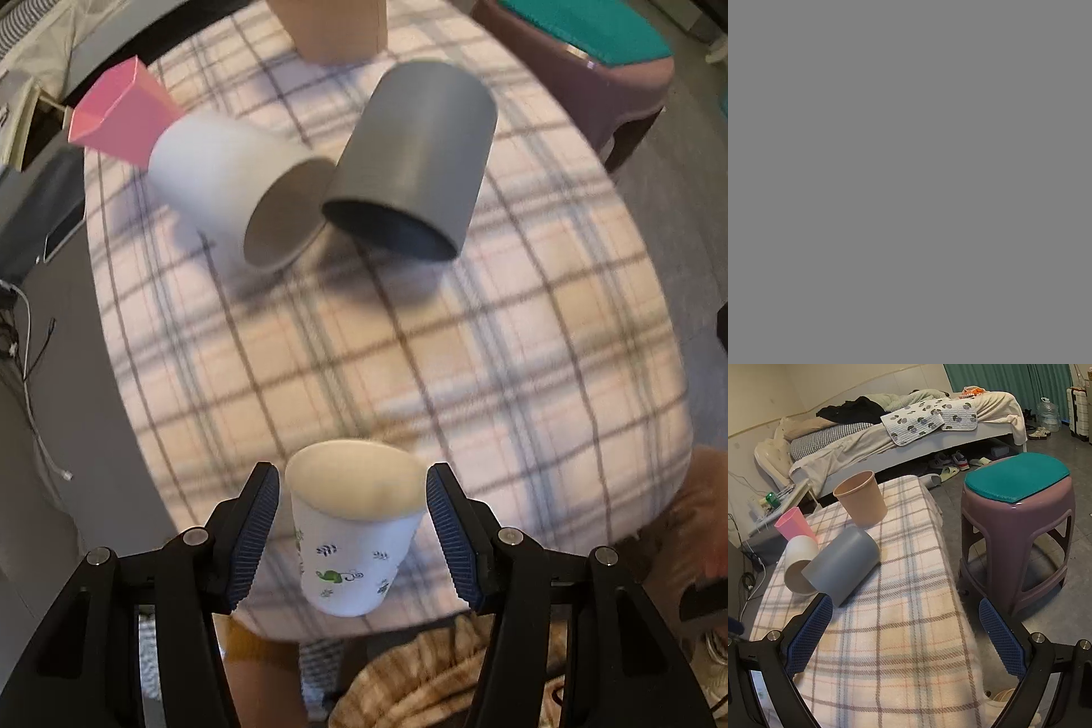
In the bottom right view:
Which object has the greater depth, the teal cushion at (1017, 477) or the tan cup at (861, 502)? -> The teal cushion
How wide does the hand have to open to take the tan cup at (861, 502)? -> ~0.076 m
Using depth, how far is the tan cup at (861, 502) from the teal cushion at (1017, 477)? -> ~0.373 m
